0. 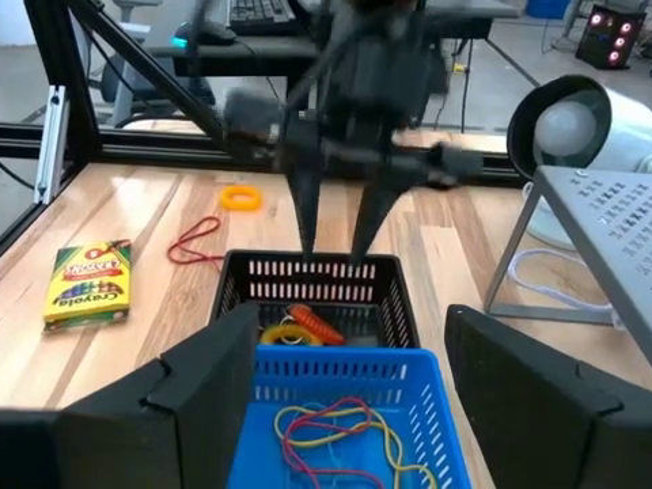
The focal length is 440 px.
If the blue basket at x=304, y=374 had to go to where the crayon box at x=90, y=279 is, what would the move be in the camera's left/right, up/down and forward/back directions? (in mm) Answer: Left by 207 millimetres; up by 61 millimetres; forward by 101 millimetres.
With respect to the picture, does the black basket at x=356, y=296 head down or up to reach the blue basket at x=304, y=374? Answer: Down.
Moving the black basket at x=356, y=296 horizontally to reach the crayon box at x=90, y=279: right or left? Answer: Left.
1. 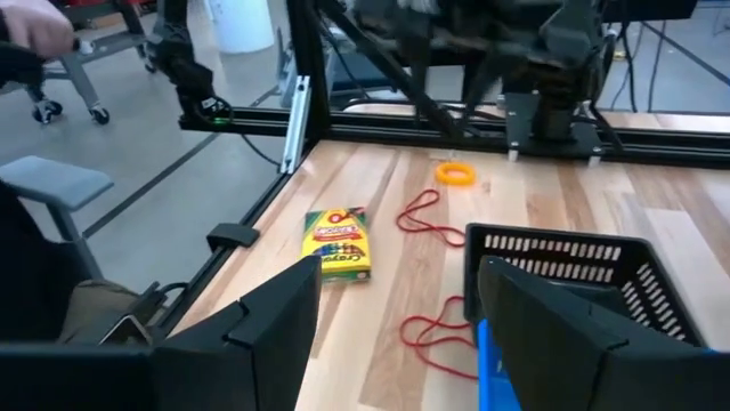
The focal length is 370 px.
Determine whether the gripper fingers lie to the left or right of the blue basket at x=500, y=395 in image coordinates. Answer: Left.
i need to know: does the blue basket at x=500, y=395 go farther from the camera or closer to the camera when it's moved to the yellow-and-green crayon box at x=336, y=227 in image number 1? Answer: Farther.
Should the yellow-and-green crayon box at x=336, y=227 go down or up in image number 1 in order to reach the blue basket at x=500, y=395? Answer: Down.
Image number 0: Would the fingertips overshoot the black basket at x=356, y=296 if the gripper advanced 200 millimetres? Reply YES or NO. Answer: NO.
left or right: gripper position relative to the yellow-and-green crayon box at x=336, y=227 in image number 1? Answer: Right.
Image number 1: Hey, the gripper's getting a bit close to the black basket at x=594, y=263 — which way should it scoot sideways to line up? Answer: Right.
